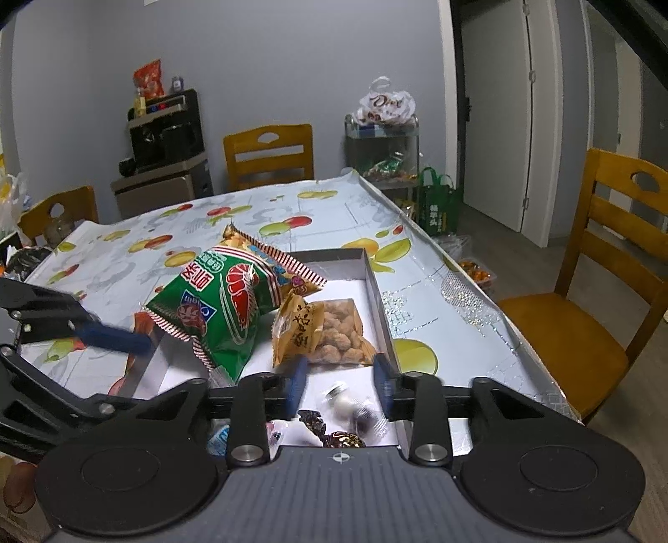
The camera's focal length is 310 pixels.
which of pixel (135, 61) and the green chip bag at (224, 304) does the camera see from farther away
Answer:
pixel (135, 61)
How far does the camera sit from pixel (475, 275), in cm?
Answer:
152.5 centimeters
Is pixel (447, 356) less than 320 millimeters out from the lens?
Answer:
yes
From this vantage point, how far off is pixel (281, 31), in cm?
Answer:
113.7 centimeters
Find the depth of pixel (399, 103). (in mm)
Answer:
1217 millimeters
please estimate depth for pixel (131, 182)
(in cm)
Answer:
110.2 centimeters
